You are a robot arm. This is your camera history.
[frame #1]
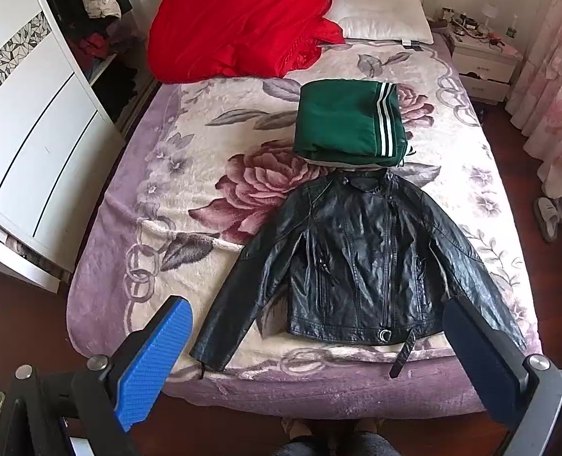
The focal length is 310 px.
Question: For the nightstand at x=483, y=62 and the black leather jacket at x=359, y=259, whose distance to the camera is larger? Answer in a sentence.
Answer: My answer is the nightstand.

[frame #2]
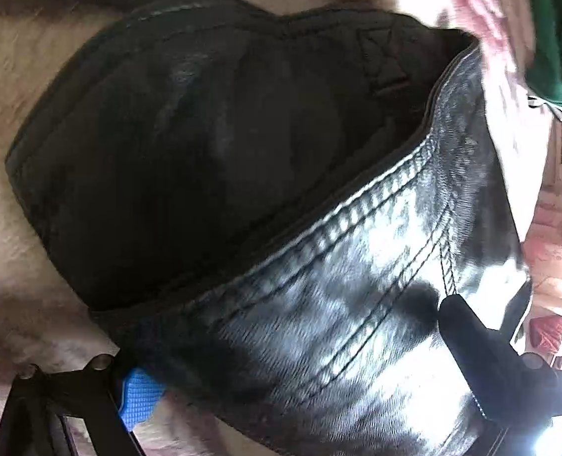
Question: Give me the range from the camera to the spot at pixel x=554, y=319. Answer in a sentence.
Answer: I'd estimate 88.1cm.

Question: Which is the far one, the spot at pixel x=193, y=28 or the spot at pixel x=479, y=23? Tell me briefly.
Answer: Farther: the spot at pixel x=479, y=23

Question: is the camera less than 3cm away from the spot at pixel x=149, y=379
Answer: No

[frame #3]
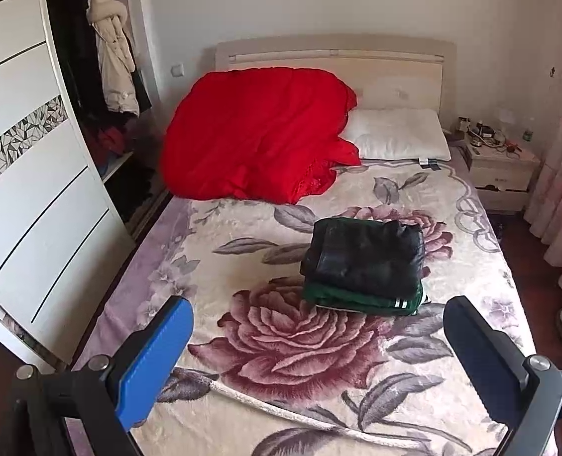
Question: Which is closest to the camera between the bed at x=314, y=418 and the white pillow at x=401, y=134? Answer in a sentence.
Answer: I'd say the bed.

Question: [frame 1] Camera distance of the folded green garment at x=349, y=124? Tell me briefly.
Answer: 78.9cm.

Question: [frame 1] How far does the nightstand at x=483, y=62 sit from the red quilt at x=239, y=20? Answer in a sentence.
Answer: The distance is about 135.0cm.

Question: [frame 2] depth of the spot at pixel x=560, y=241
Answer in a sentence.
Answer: That's 100.4cm.

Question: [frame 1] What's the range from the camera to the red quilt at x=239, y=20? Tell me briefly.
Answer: 107.2cm, roughly.

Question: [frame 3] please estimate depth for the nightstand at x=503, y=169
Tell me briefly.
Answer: About 136.6cm from the camera.

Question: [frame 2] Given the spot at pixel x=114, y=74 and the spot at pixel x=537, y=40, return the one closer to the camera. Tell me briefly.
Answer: Closer: the spot at pixel x=114, y=74

